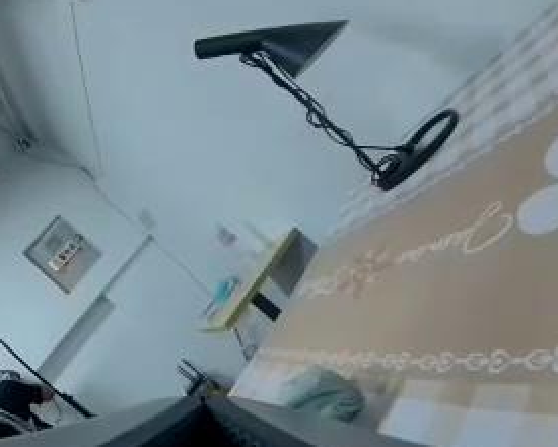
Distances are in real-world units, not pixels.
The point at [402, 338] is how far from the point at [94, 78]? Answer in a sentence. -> It's about 1.76 metres.
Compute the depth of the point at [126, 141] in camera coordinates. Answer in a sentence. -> Its depth is about 1.70 metres.
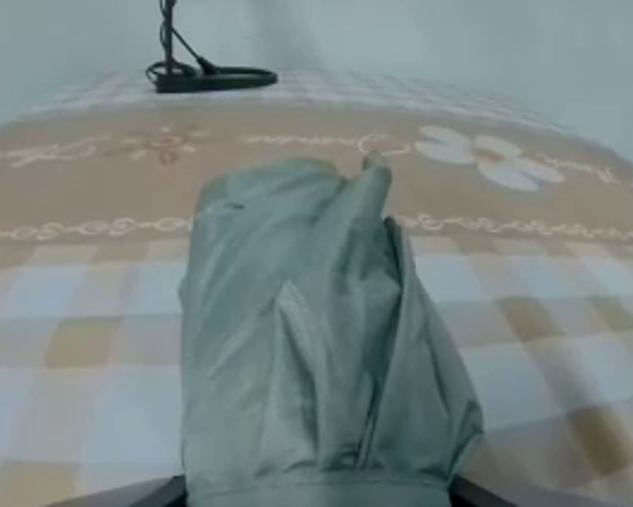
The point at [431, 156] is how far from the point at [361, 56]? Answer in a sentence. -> It's about 0.57 metres.
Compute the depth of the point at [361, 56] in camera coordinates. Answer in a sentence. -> Its depth is about 0.80 metres.
